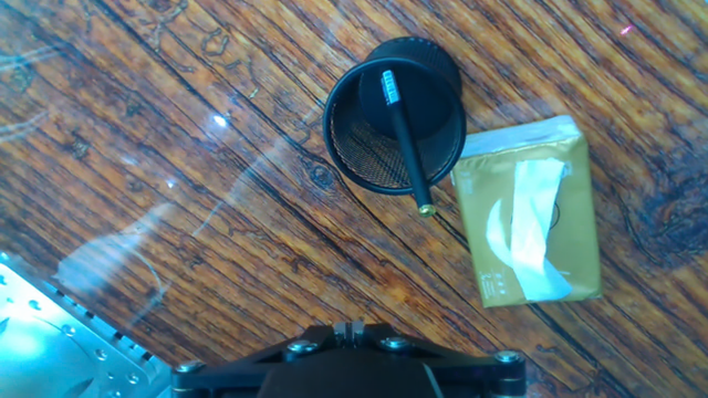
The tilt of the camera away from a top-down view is 29 degrees.
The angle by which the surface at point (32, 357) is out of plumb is 76 degrees.
